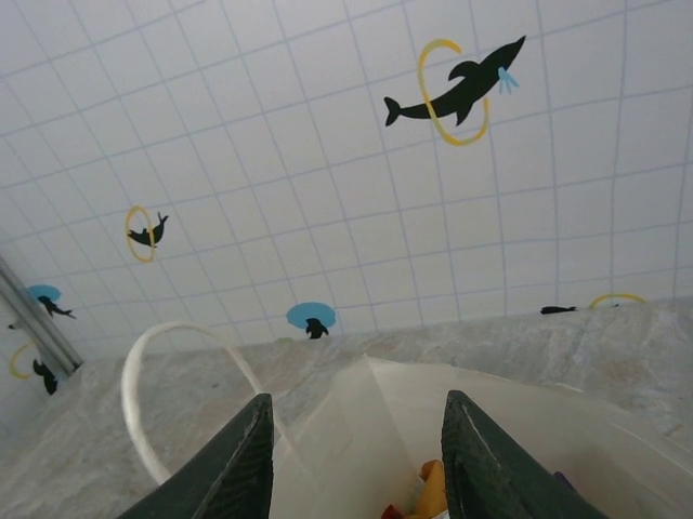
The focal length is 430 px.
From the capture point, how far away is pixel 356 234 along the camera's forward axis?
636 mm

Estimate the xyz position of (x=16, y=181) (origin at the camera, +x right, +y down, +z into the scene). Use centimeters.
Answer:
(-55.3, -13.1, 69.4)

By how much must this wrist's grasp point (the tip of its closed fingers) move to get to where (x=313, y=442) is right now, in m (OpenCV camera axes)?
(-0.023, 0.069, 0.144)

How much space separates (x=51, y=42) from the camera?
565mm

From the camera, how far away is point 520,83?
494 mm

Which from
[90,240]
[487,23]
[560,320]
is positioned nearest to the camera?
[487,23]

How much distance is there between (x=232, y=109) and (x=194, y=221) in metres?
0.197

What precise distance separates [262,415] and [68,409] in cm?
85.5

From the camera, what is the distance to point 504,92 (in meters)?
0.501

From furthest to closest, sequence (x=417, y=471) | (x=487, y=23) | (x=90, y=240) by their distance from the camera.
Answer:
(x=90, y=240), (x=487, y=23), (x=417, y=471)

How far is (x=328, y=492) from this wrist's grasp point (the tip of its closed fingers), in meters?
0.185

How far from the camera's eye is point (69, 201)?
0.698 m

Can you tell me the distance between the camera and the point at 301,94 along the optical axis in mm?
545

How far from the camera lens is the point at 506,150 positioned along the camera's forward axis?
53.6cm

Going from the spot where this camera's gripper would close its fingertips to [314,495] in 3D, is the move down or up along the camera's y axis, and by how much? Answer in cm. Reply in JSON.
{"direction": "down", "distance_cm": 9.8}

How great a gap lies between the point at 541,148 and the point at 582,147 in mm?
47

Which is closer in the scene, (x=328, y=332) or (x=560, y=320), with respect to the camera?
(x=560, y=320)

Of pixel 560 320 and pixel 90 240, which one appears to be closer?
pixel 560 320

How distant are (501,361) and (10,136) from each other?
0.807 meters

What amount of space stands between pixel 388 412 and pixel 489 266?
40.4 cm

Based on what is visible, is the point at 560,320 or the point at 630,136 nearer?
the point at 630,136

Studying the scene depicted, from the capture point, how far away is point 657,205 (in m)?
0.535

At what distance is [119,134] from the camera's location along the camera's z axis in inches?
24.36

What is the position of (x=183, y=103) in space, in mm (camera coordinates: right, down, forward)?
(-229, -216, 578)

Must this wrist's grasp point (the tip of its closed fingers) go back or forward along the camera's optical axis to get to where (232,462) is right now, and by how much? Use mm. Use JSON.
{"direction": "back", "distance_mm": 29}

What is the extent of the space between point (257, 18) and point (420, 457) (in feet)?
1.665

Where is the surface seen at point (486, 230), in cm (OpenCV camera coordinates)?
(19.1, -4.1, 59.6)
